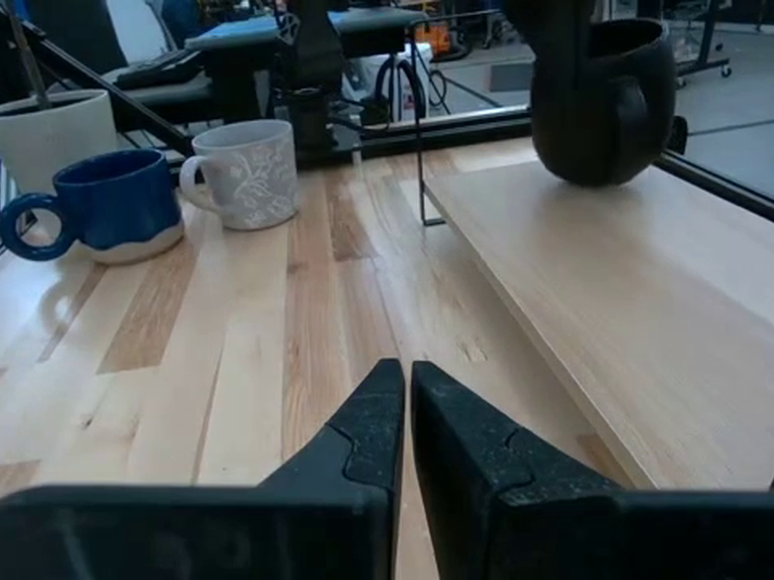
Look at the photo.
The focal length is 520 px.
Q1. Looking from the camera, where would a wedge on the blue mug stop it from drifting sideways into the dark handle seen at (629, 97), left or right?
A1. right

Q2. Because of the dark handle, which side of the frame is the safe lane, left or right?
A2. left

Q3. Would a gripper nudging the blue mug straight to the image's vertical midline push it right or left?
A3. right

